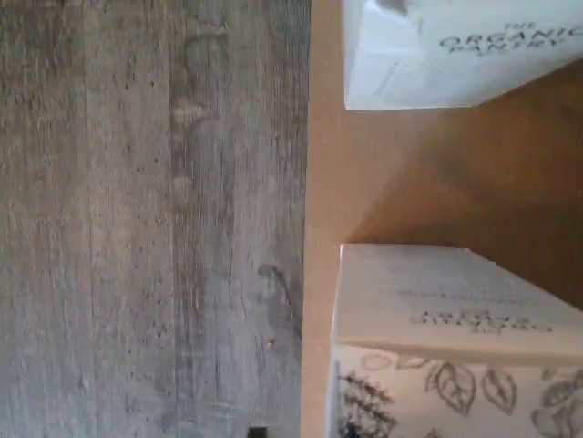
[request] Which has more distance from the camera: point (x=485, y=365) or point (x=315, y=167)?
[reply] That's point (x=315, y=167).
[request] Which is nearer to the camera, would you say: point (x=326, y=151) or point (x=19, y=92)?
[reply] Point (x=326, y=151) is closer to the camera.
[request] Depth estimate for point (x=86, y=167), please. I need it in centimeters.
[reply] I'd estimate 36.4 centimetres.
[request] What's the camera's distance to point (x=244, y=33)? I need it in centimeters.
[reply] Its depth is about 35.1 centimetres.
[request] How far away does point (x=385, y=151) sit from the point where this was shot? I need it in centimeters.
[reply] Maybe 28.4 centimetres.
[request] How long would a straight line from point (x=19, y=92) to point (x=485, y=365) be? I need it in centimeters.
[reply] roughly 35.7 centimetres
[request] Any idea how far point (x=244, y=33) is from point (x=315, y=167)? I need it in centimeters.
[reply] The distance is about 12.0 centimetres.
